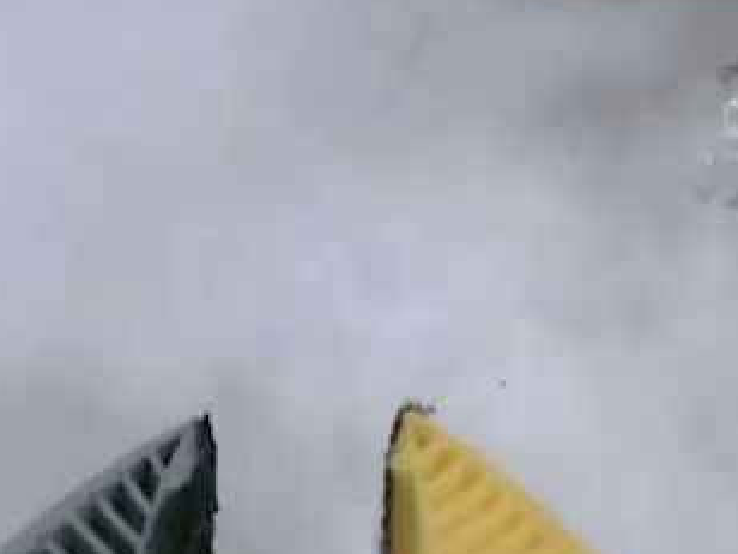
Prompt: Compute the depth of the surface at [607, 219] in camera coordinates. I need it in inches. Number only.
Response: 6.2

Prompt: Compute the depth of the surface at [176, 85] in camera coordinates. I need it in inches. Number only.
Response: 6.5

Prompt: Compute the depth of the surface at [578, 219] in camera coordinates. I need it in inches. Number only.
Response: 6.2

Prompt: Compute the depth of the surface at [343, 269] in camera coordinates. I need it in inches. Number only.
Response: 6.2

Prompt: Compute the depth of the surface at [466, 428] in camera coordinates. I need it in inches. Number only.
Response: 5.9

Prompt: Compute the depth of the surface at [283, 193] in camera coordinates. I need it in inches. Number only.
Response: 6.3

